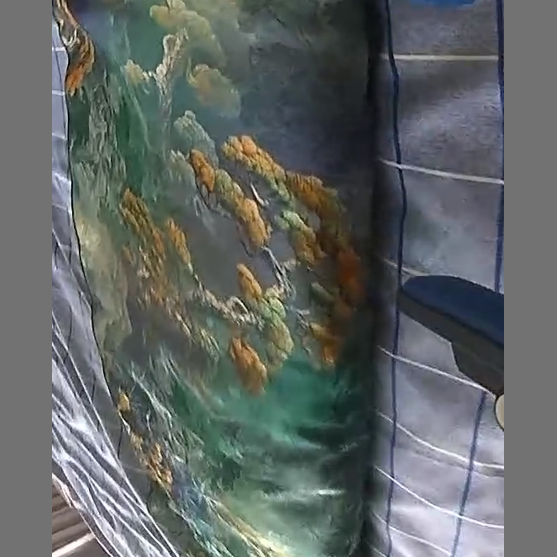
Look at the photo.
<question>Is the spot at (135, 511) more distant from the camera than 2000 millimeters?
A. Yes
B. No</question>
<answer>B</answer>
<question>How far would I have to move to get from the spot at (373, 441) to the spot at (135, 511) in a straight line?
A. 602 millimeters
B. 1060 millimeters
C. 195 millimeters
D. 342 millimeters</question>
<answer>A</answer>
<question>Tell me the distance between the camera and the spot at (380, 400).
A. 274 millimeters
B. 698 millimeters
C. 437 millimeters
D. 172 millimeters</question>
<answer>A</answer>
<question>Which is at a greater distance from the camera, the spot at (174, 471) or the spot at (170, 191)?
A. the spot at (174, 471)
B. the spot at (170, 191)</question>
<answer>A</answer>
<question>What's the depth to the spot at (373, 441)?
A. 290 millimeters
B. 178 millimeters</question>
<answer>A</answer>
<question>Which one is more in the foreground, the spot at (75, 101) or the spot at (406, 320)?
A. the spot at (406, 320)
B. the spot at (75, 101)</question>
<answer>A</answer>
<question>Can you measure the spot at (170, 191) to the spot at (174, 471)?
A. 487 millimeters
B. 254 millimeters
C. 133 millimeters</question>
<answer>B</answer>
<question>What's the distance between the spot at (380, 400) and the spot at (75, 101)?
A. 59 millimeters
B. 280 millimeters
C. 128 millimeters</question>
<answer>B</answer>
